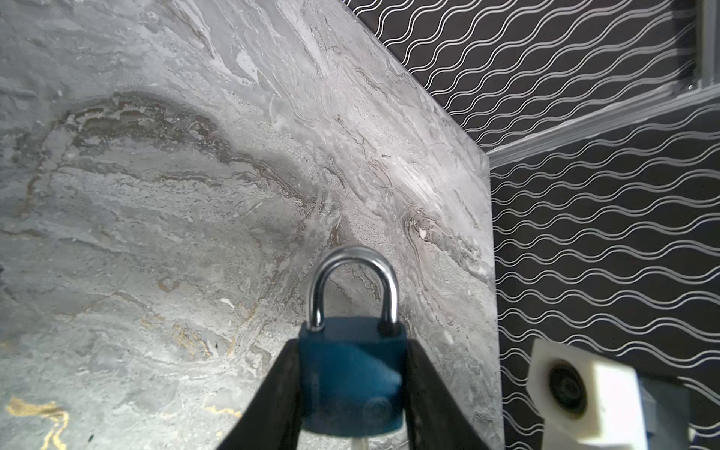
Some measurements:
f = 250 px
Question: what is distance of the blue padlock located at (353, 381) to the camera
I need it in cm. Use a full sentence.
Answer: The distance from the camera to the blue padlock located at (353, 381) is 7.6cm.

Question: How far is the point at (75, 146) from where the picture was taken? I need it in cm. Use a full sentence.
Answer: From the viewpoint of this photo, the point at (75, 146) is 19.1cm away.

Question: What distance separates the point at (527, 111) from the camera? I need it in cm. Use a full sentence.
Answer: The camera sees the point at (527, 111) at a depth of 61.8cm.

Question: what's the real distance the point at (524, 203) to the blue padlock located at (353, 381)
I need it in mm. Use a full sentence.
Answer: The real-world distance between the point at (524, 203) and the blue padlock located at (353, 381) is approximately 751mm.

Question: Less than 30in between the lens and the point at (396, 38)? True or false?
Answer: True.

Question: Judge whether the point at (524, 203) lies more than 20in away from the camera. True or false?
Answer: True.

